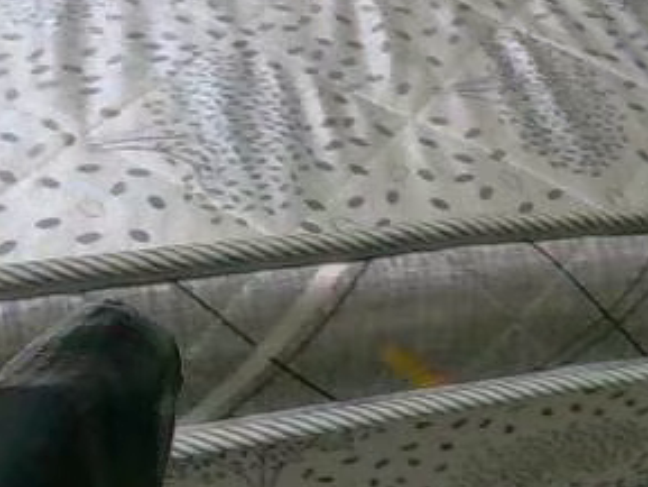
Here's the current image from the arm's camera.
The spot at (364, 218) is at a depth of 36.7 cm.
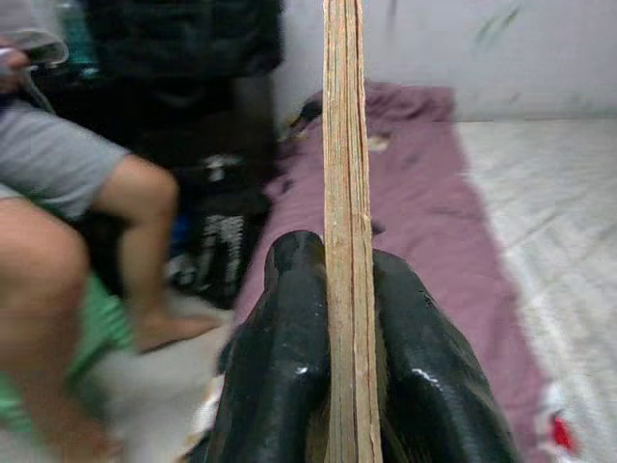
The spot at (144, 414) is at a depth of 89.6 cm.
